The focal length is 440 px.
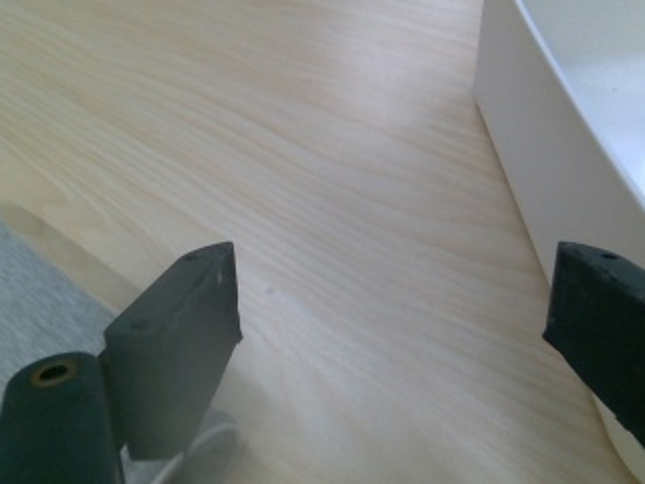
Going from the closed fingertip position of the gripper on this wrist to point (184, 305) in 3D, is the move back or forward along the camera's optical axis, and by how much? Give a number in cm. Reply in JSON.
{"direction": "back", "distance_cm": 3.7}

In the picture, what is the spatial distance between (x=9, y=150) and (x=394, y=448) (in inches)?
11.87

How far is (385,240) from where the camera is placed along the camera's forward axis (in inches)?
8.95

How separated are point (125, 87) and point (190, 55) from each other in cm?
5.4

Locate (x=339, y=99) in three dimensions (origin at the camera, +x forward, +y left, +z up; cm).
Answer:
(29.6, -1.2, 9.6)

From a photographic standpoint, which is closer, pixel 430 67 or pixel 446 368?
pixel 446 368

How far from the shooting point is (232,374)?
19.7 cm

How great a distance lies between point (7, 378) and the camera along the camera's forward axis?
0.574ft

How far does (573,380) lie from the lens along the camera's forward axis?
6.94 inches

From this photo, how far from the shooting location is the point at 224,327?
9.1 cm

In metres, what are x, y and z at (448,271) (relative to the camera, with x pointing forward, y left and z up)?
(0.213, -0.062, -0.014)

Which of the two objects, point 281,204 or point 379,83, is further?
point 379,83

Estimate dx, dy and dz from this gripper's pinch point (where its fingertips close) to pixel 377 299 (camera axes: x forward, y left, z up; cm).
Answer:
(9.8, -1.0, -2.1)

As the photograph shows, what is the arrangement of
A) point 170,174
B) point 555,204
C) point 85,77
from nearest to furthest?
point 555,204 < point 170,174 < point 85,77

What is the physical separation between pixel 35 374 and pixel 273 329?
14.6 centimetres

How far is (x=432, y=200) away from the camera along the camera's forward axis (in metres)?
0.239

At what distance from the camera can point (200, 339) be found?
80mm

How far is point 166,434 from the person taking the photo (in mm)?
71

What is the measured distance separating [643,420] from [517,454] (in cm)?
11.1

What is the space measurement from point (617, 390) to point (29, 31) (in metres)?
0.480

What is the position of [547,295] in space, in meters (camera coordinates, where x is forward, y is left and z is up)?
(0.199, -0.106, -0.025)

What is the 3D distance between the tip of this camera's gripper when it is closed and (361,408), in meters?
0.094

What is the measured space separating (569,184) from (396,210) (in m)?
0.096

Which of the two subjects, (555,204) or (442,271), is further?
(442,271)

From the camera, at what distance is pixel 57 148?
0.297m

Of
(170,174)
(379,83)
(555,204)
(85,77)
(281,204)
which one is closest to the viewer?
(555,204)

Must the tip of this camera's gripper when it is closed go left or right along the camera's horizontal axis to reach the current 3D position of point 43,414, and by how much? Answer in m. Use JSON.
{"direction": "left", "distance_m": 0.051}
